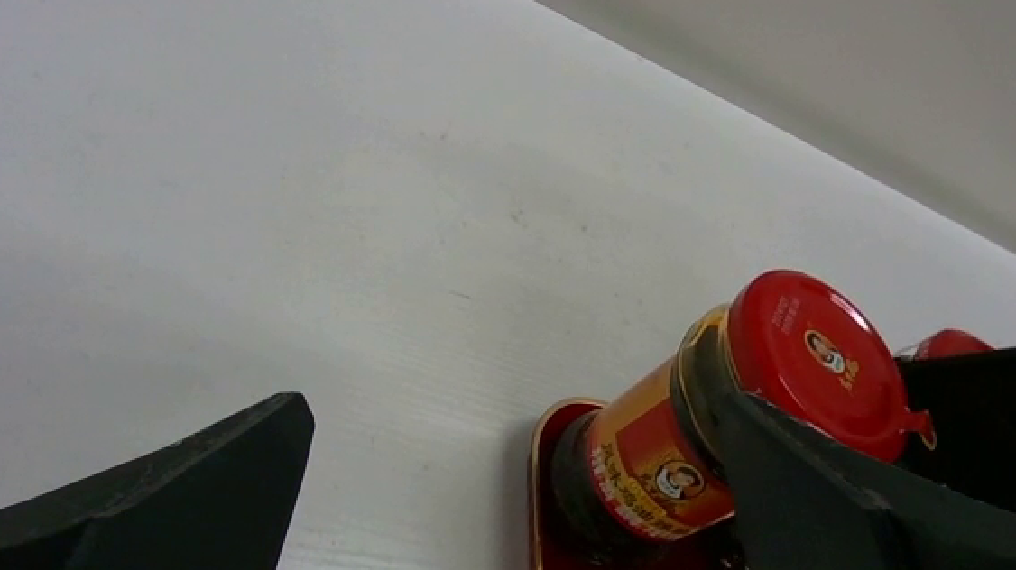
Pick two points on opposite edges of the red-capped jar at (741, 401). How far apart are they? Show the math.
Actual size ≈ 13.0 cm
Opposite edges: (551, 476), (885, 345)
Apparent size = √((885 - 551)² + (476 - 345)²) = 359 px
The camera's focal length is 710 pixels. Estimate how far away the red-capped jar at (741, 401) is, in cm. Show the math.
Depth = focal length · actual size / apparent size = 710 · 13.0 / 359 = 25.7 cm
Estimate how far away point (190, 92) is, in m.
0.32
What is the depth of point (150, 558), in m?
0.09
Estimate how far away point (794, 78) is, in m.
0.57
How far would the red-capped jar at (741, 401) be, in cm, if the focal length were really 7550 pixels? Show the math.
Depth = focal length · actual size / apparent size = 7550 · 13.0 / 359 = 273.4 cm
